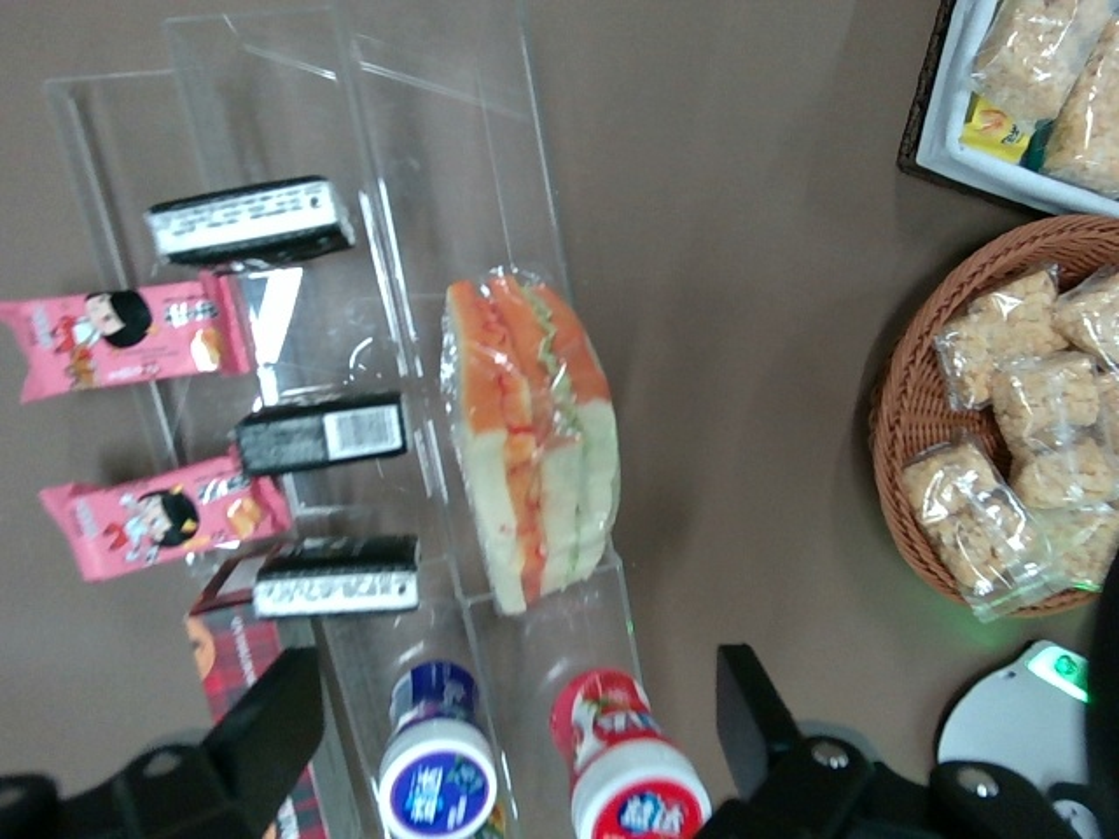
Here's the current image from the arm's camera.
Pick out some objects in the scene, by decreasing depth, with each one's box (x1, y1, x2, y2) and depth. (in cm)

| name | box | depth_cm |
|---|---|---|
| brown wicker basket | [871, 215, 1119, 617] | 49.8 |
| yellow snack packet | [960, 94, 1033, 164] | 44.5 |
| clear plastic tray | [47, 0, 638, 839] | 42.3 |
| wrapped sandwich | [972, 0, 1112, 128] | 42.0 |
| pink snack packet | [40, 454, 292, 582] | 37.2 |
| pink snack packet | [0, 271, 252, 402] | 34.8 |
| red plaid box | [185, 558, 329, 839] | 34.2 |
| black wrapped snack | [254, 535, 420, 617] | 31.6 |
| black wrapped snack | [234, 392, 407, 475] | 30.0 |
| white bottle red cap | [572, 739, 712, 839] | 26.2 |
| wrapped sandwich | [442, 274, 619, 614] | 22.3 |

